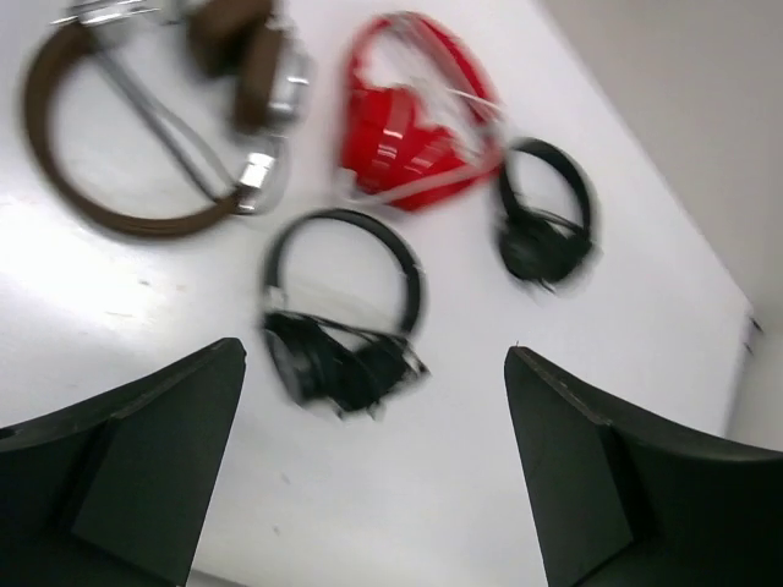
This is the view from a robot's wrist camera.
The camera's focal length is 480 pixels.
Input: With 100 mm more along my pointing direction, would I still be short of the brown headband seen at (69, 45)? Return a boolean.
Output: true
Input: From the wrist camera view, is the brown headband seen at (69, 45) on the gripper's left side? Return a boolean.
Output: true
